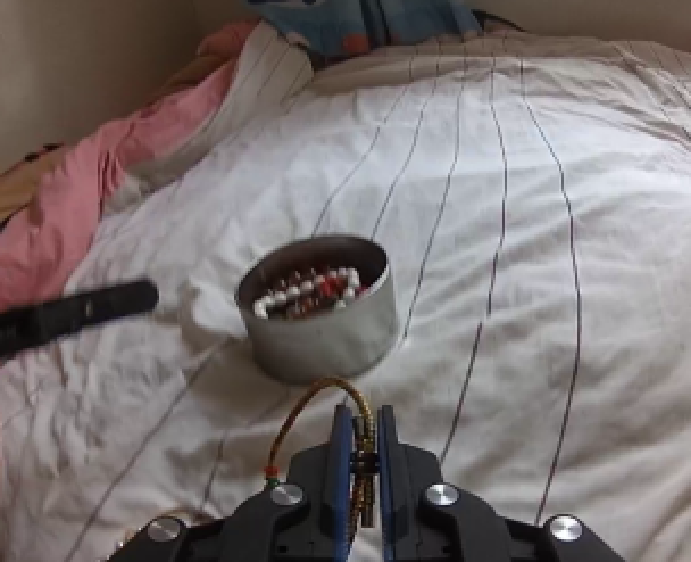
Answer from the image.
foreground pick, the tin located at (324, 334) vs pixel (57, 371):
The tin located at (324, 334).
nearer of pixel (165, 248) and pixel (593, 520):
Pixel (593, 520).
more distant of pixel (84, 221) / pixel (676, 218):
Pixel (84, 221).
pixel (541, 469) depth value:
0.15 m.
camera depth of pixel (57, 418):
0.24 m.
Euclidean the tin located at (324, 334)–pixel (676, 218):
0.28 m.
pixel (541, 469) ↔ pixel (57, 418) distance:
0.33 m.
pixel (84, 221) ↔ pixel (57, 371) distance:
0.22 m.
